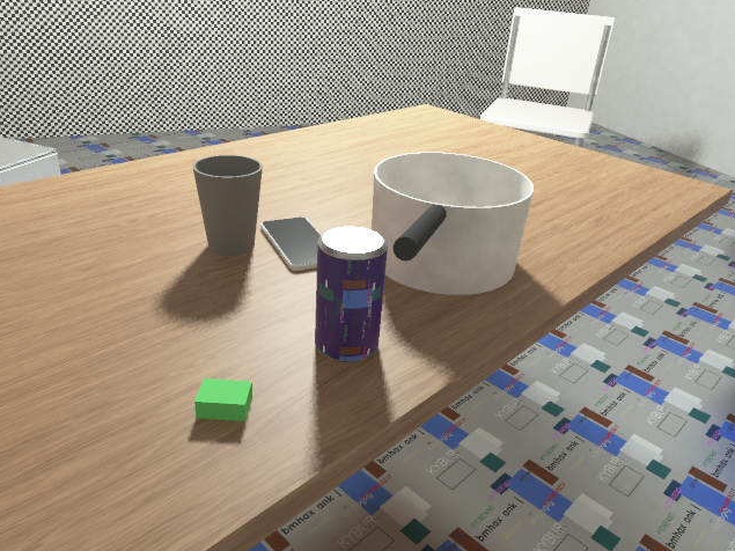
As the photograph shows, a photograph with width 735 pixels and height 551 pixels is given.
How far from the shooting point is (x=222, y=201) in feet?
2.433

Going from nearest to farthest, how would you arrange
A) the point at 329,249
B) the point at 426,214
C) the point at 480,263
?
the point at 329,249 < the point at 426,214 < the point at 480,263

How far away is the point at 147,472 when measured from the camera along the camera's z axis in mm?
469

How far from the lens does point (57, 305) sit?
26.05 inches

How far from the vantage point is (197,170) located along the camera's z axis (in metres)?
0.736

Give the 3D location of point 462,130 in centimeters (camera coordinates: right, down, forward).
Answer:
(21.8, -33.4, 139.9)

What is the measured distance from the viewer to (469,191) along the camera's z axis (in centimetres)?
86.8

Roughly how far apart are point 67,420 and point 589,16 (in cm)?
267.5

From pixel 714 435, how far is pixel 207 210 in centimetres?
146.7

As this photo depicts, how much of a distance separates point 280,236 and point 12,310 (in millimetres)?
329

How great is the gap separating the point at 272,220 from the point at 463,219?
0.307 metres

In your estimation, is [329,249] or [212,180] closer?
[329,249]

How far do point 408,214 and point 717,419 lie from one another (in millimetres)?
1375

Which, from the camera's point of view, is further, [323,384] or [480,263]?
[480,263]

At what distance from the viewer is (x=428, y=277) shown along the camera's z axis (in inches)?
28.74

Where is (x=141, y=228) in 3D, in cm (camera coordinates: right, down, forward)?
(-31.1, -6.5, 84.0)

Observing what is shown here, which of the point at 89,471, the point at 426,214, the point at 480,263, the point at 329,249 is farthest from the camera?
the point at 480,263

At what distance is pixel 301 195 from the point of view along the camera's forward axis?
987 mm

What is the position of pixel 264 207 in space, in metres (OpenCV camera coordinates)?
(-0.157, -0.104, 0.932)

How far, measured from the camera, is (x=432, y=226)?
1.979 ft

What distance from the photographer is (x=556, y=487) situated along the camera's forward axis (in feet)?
4.581

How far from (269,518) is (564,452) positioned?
3.982 ft
